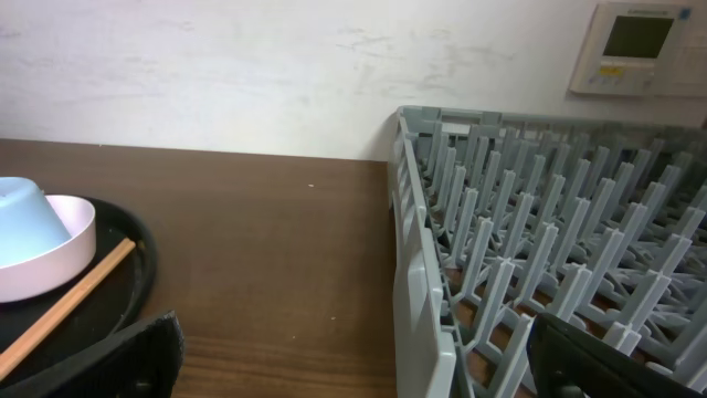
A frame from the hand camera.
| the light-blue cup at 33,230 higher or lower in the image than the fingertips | higher |
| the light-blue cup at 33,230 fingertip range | 33.7 centimeters |
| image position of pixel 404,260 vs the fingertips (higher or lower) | higher |
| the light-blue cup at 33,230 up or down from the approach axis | down |
